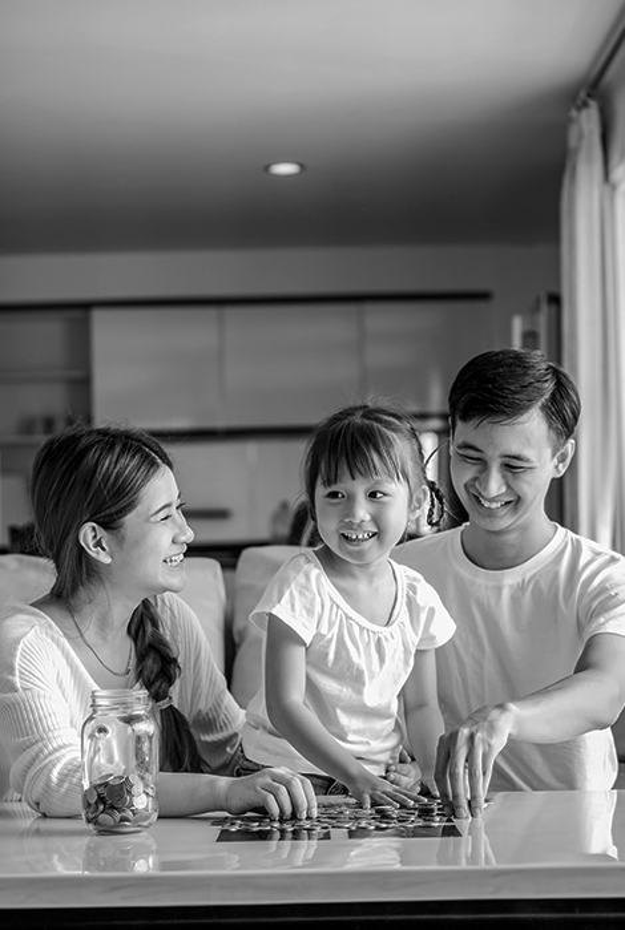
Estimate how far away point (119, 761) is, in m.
1.238
